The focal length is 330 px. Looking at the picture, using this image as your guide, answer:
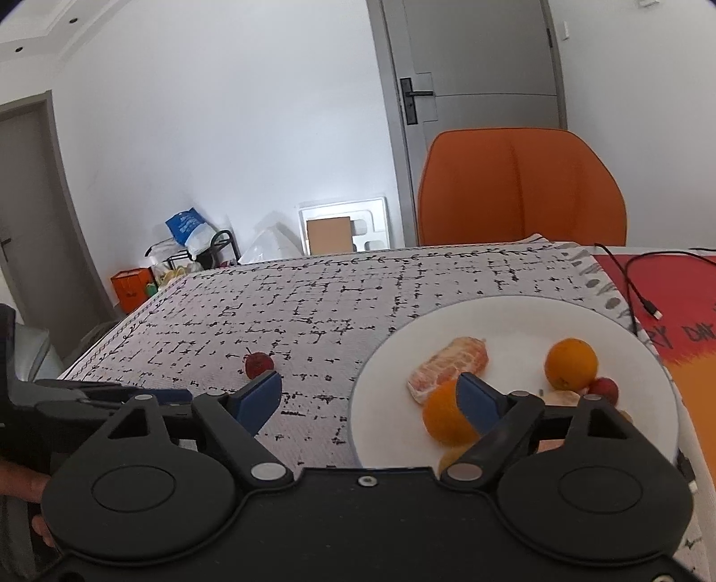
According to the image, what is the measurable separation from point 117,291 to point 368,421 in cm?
274.7

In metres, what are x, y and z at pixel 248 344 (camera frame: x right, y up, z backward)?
(-0.120, -0.049, -0.318)

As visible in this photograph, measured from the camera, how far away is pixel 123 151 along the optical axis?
5.522ft

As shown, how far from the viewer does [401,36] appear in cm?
120.6

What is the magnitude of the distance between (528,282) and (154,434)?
0.356 metres

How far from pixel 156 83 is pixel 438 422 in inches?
90.39

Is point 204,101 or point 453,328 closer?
point 453,328

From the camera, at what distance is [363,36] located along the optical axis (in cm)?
123.4

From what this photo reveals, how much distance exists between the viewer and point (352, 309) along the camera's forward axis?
350 mm

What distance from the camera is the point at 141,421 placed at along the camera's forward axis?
0.072 m

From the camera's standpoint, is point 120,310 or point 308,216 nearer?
point 308,216

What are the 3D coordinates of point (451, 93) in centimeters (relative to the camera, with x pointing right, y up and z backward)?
(38.8, 93.7, -131.3)

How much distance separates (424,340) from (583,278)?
0.713 feet

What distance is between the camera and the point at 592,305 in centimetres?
27.9

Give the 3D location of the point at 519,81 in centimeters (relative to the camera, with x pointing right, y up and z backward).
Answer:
(71.1, 100.2, -121.3)

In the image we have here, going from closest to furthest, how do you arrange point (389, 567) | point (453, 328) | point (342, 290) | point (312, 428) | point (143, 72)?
point (389, 567) → point (312, 428) → point (453, 328) → point (342, 290) → point (143, 72)

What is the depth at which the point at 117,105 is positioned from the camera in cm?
151.2

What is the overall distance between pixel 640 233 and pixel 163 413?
125.7 cm

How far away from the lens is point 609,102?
82.4cm

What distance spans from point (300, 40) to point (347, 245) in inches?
44.19

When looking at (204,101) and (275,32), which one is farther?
(204,101)

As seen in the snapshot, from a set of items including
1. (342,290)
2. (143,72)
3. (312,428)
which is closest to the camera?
(312,428)

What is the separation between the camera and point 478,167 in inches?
24.73
